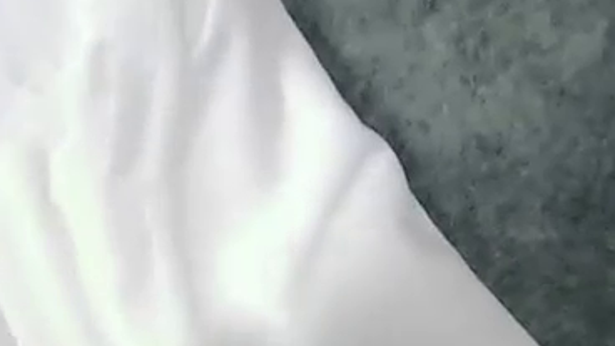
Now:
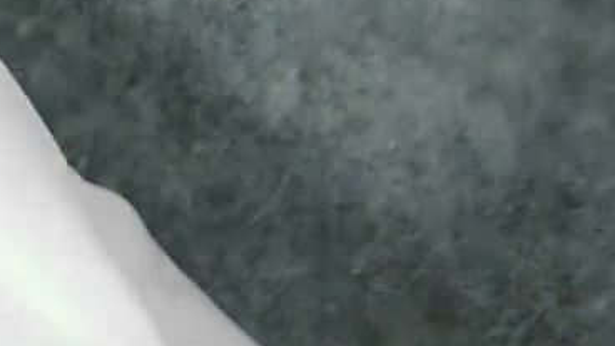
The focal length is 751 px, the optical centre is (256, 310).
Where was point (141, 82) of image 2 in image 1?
[437, 13]
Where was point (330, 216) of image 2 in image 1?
[596, 184]
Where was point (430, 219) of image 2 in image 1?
out of view
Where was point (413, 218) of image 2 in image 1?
out of view
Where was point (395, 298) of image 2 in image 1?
out of view
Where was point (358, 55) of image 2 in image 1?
out of view
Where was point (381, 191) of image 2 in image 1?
out of view
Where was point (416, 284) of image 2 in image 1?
out of view
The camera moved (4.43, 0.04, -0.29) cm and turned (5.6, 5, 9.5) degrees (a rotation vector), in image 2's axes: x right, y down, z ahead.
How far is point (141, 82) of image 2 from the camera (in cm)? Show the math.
In image 1: (437, 13)
Lens distortion: small
Corrected for the turn = (437, 13) rotated by (-5.6, -5, -9.5) degrees = (321, 79)
Disparity in x = 321 - 141 = 180 px
Pixels from centre = 321 - 256 = 65 px
Depth = (focal length * move right - pixels from centre * move ahead) / disparity = (751 * 4.43 - 65 * (-0.29)) / 180 = (3326.93 - (-18.85)) / 180 = 3345.78 / 180 = 18.6 cm
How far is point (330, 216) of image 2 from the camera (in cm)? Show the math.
In image 1: (596, 184)
Lens distortion: small
Corrected for the turn = (596, 184) rotated by (-5.6, -5, -9.5) degrees = (498, 215)
Disparity in x = 498 - 330 = 168 px
Pixels from centre = 498 - 256 = 242 px
Depth = (focal length * move right - pixels from centre * move ahead) / disparity = (751 * 4.43 - 242 * (-0.29)) / 168 = (3326.93 - (-70.18)) / 168 = 3397.11 / 168 = 20.2 cm
